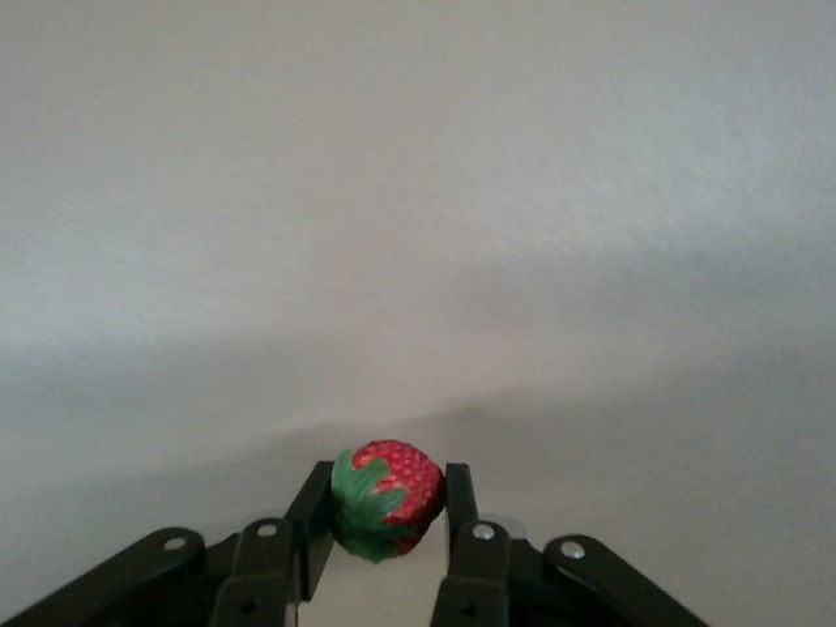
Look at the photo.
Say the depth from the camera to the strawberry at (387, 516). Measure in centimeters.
approximately 12.8 cm
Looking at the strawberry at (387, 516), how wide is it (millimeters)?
approximately 30 mm
